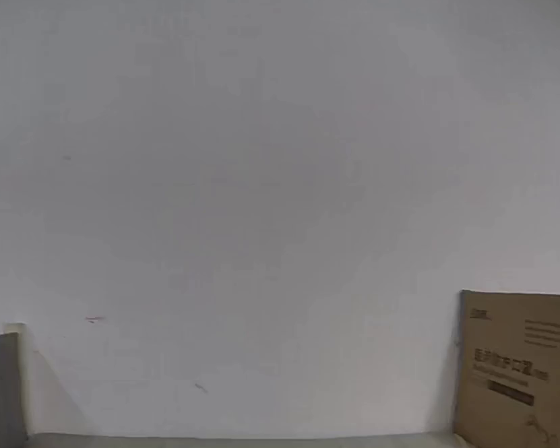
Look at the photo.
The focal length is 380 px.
Query: Give me the range from the camera to point [109, 97].
[1] 503.8 cm [2] 119.5 cm [3] 245.4 cm [4] 58.2 cm
Result: 2
Query: I wonder if point [133, 294] is further away from the camera than point [364, 190].
[1] Yes [2] No
Result: 2
Query: Of point [232, 135] and point [124, 376], is the latter farther from the camera?
[1] No [2] Yes
Result: 1
Query: For this image, determine the depth of point [16, 126].
[1] 235.4 cm [2] 111.7 cm [3] 496.0 cm
Result: 2
Query: Could you check if point [46, 260] is closer to the camera than 170 cm?
[1] No [2] Yes
Result: 2
Query: I need the actual distance from point [364, 190] to point [232, 135], not the on-screen one.
[1] 5.0 cm [2] 45.8 cm [3] 10.5 cm [4] 21.9 cm
Result: 2
Query: Find the distance between point [16, 126] and point [133, 294].
[1] 74.1 cm [2] 106.6 cm [3] 51.5 cm
Result: 1
